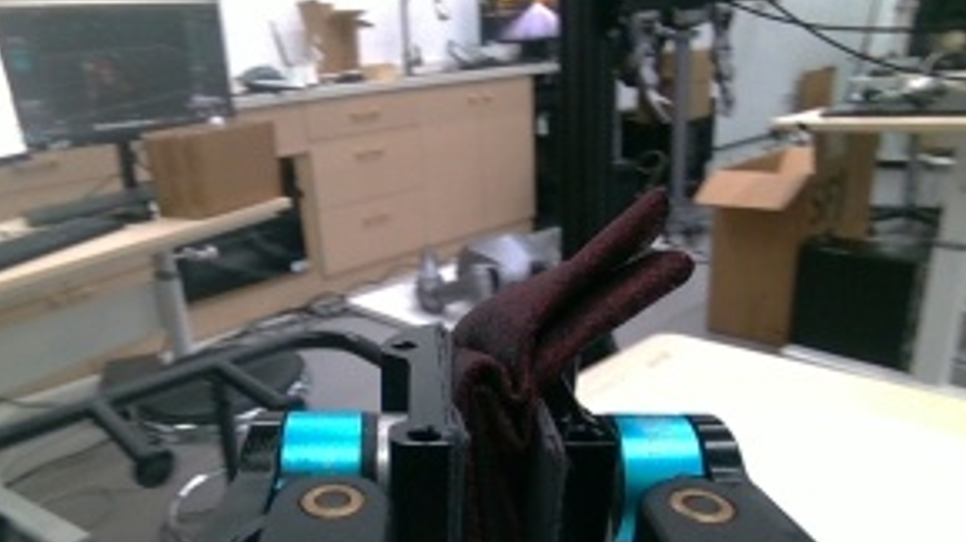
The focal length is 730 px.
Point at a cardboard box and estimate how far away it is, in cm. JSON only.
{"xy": [215, 175], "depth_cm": 154.9}
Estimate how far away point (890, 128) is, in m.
1.682
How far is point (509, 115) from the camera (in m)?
3.448
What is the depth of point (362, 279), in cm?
314.5
